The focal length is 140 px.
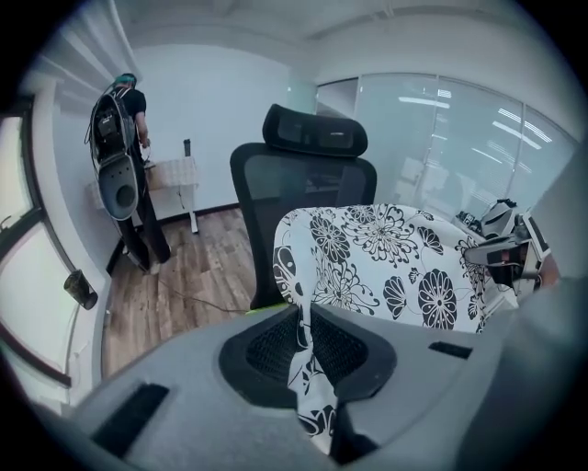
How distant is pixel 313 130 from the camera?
15.13 inches

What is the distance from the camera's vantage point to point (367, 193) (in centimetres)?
48.7

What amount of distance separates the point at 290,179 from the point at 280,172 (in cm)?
3.6

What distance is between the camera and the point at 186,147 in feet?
4.084

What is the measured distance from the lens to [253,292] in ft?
3.206

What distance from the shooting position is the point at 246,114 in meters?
1.468

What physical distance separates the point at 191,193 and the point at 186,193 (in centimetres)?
11.3

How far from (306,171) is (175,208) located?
2061mm

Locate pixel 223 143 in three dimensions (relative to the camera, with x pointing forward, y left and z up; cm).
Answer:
(151.6, 98.3, 123.5)

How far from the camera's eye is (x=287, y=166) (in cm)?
38.2

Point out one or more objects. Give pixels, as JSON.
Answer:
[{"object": "cushion", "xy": [386, 263]}, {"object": "backpack", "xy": [125, 175]}]

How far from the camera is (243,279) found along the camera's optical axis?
1.073 metres

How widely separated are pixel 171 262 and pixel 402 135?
9.606 ft

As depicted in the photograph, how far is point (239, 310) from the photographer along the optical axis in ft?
2.769

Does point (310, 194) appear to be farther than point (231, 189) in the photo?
No

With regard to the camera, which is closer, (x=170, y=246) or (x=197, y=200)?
(x=170, y=246)

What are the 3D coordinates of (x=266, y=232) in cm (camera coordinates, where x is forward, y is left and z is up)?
(38.8, 8.8, 1.1)
